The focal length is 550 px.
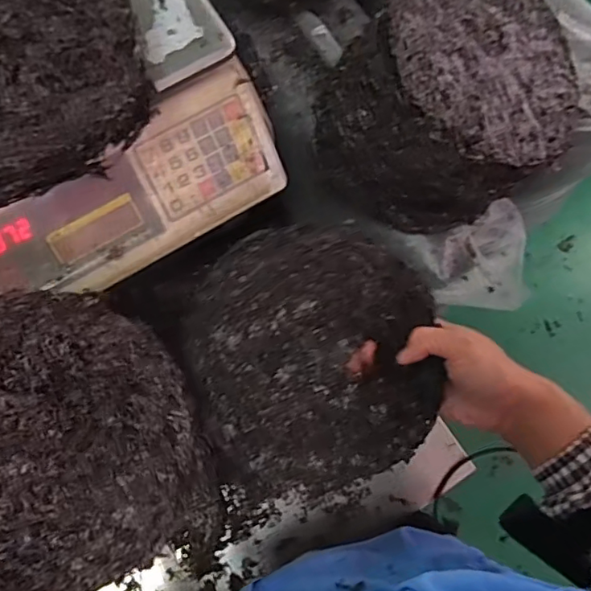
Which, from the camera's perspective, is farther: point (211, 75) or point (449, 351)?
point (211, 75)

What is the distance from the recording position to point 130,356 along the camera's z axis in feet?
1.23

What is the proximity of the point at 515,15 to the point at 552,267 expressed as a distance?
104.3cm

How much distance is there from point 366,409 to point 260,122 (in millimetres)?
285

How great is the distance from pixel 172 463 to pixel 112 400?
0.196ft

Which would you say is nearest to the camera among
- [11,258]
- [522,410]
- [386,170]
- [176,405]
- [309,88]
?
[176,405]

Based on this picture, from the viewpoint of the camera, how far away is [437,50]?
19.74 inches

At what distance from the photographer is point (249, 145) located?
0.53m

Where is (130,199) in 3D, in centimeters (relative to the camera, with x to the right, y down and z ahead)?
(-15.1, -8.8, 49.8)

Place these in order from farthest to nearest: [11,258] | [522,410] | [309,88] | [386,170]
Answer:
[309,88]
[386,170]
[11,258]
[522,410]

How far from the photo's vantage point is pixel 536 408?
0.41 meters

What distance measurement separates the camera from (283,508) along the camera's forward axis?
638mm

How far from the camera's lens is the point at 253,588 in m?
0.41

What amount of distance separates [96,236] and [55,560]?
0.28 metres

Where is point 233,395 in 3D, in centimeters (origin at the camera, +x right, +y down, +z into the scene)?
(-4.8, 7.8, 41.9)

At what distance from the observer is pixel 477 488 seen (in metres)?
1.24

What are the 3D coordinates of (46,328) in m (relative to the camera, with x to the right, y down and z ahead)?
(-0.170, 0.022, 0.361)

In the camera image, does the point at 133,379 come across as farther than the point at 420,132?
No

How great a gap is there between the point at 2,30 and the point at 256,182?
243 mm

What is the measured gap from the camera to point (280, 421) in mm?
419

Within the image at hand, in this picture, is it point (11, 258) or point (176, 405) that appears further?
point (11, 258)

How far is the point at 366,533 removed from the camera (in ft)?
2.13

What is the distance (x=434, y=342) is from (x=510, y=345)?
46.73 inches
